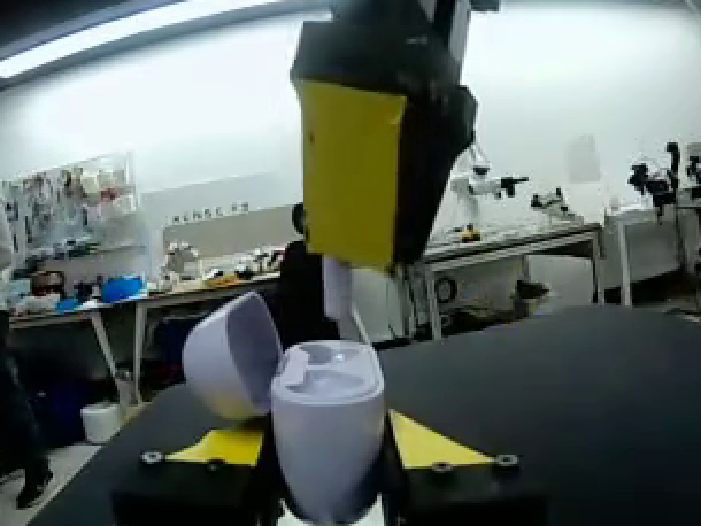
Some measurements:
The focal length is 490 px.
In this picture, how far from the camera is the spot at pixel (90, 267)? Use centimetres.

The range from the camera to the spot at pixel (90, 267) is 299.4 centimetres.

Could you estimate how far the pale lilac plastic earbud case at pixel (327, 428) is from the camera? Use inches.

In this image, the depth of the pale lilac plastic earbud case at pixel (327, 428) is roughly 3.7 inches.

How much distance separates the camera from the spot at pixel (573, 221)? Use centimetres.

The spot at pixel (573, 221) appears at a camera distance of 234.4 centimetres.

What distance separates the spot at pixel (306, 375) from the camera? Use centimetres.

The distance between the lens and the spot at pixel (306, 375) is 10.5 centimetres.

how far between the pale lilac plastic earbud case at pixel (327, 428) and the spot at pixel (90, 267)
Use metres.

The pale lilac plastic earbud case at pixel (327, 428) and the spot at pixel (90, 267) sit about 3.398 metres from each other.

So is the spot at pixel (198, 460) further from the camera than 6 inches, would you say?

No.

